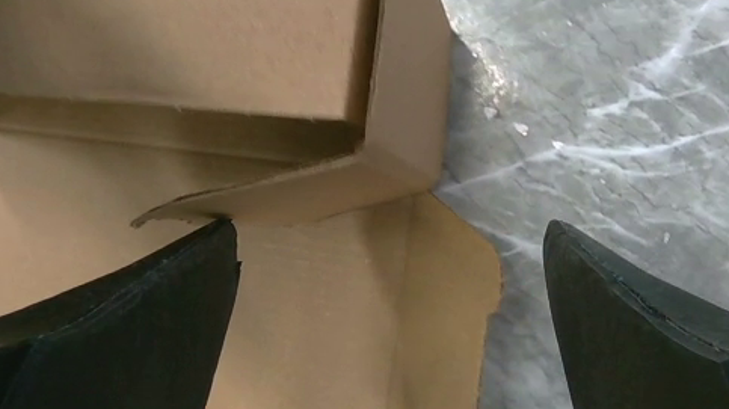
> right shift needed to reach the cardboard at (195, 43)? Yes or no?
No.
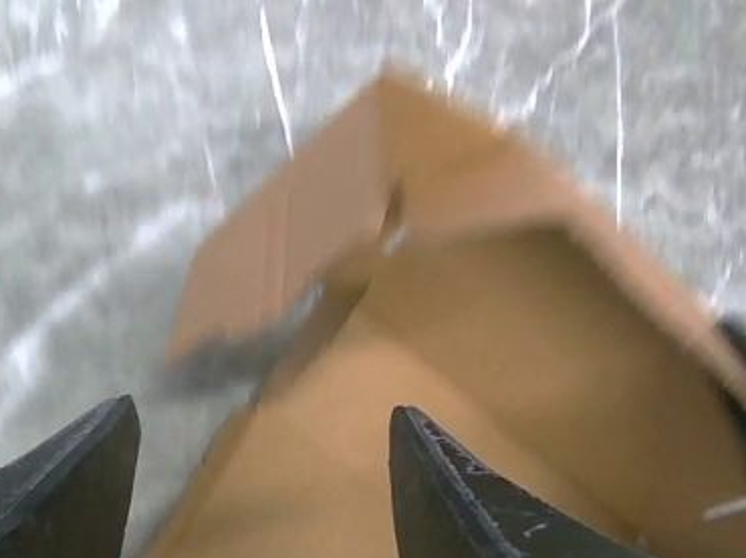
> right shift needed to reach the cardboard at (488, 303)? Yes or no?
Yes.
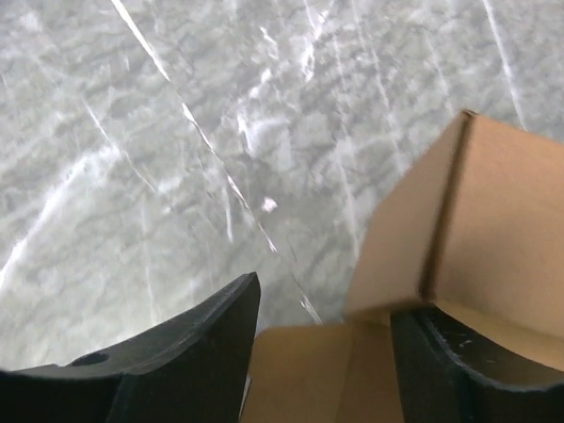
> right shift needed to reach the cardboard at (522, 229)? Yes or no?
Yes.
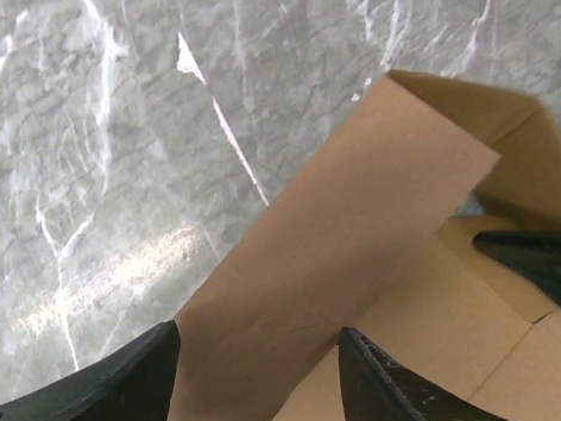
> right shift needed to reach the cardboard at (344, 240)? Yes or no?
Yes.
